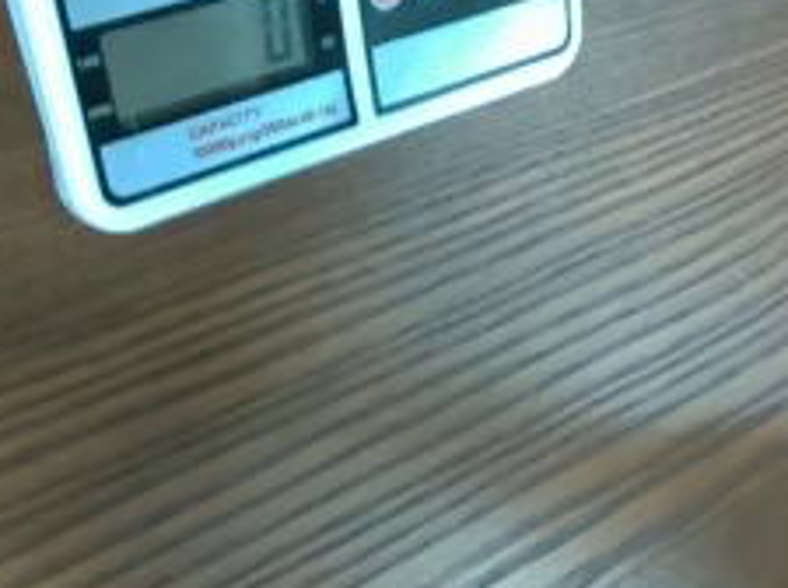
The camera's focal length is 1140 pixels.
Prompt: Does the display measure over 0.87 cm across? (yes/no)
Response: Yes

Prompt: Is it left or right that the display needs to move in order to be horizontally centred in the image?
Response: Right

